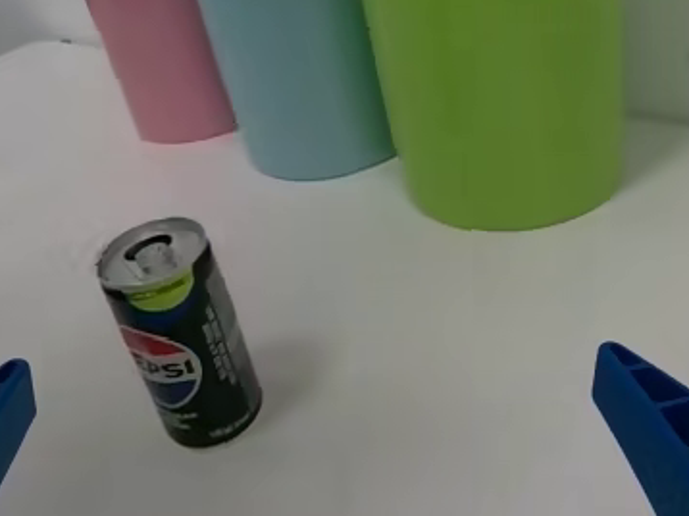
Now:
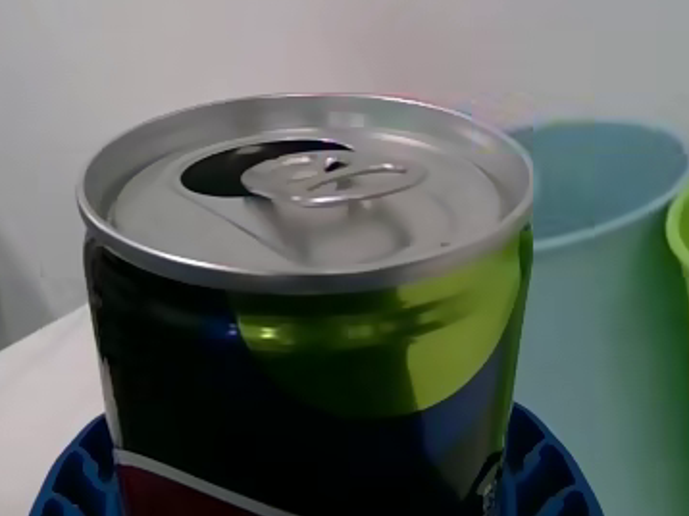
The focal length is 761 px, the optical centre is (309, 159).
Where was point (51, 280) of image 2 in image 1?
out of view
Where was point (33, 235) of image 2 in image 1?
out of view
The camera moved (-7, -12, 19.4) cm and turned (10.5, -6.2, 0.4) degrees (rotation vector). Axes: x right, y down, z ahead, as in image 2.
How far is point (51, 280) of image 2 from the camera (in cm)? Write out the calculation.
Same point in image 1: out of view, so can't triangulate
Depth by eye ≈ 134.9 cm
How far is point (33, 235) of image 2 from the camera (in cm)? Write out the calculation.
Same point in image 1: out of view, so can't triangulate
Depth by eye ≈ 131.2 cm
